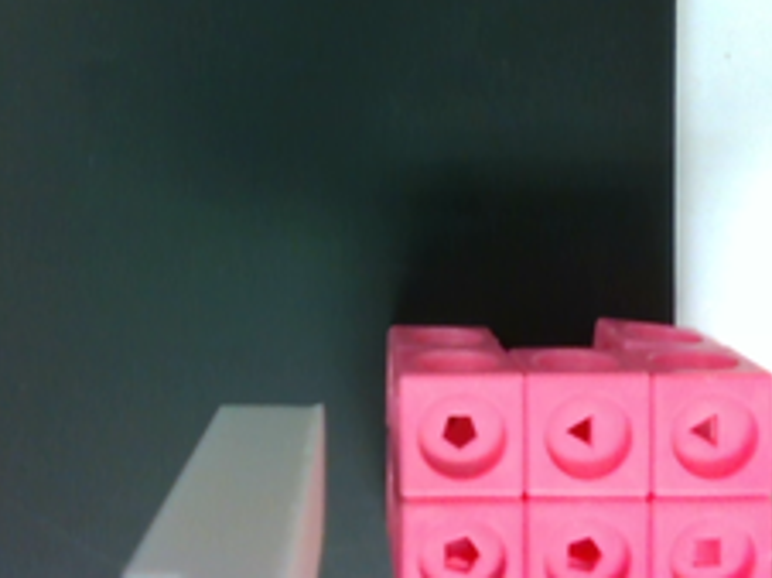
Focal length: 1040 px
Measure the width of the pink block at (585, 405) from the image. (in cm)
That'd be about 1.9 cm.
